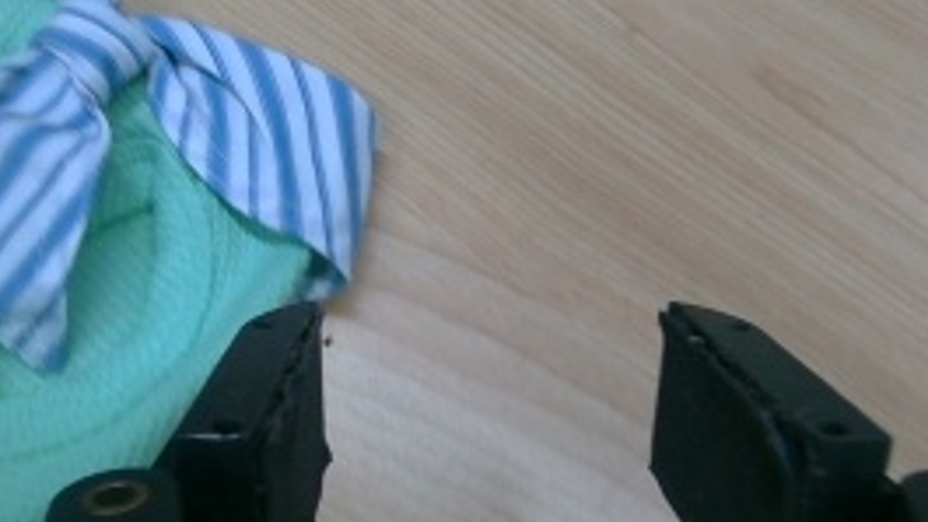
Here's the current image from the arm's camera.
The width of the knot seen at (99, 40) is 2 centimetres.
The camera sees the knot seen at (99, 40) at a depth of 16 centimetres.
